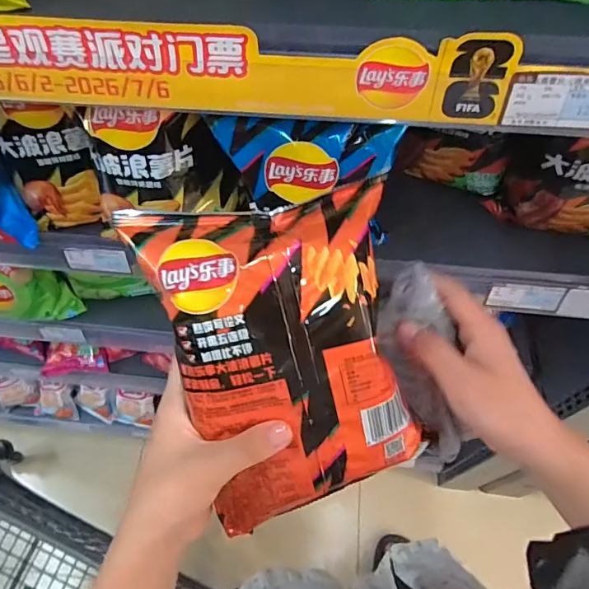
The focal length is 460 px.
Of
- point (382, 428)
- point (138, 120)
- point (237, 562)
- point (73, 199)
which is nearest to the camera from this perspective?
point (382, 428)

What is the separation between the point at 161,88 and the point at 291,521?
1224 mm

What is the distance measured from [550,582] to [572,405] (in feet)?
1.44

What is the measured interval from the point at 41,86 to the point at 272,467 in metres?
0.31

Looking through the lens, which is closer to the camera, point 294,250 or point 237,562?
point 294,250

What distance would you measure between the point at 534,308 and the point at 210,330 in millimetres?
410

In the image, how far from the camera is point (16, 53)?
30.1cm

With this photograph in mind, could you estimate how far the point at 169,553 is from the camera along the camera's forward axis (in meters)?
0.28

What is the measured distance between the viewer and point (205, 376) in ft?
0.87

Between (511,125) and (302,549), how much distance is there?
4.006ft

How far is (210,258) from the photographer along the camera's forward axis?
25.4 cm

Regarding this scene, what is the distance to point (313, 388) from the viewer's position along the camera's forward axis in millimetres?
268

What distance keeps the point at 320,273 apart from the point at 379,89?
135mm

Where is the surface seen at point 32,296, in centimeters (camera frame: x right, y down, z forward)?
(-38.1, 0.3, 66.5)

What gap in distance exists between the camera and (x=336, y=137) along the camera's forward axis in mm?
348

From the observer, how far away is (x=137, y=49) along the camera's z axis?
0.29m

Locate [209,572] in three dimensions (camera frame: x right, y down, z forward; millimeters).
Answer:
(-213, 691, 1200)

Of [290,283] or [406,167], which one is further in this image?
[406,167]

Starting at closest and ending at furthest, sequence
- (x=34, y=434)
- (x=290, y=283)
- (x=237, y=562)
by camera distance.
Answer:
(x=290, y=283)
(x=237, y=562)
(x=34, y=434)

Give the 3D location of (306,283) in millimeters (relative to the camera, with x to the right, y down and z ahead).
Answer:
(6, -6, 257)

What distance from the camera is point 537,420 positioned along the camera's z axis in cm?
28.0

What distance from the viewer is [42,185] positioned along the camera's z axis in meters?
0.47

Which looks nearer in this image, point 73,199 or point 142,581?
point 142,581
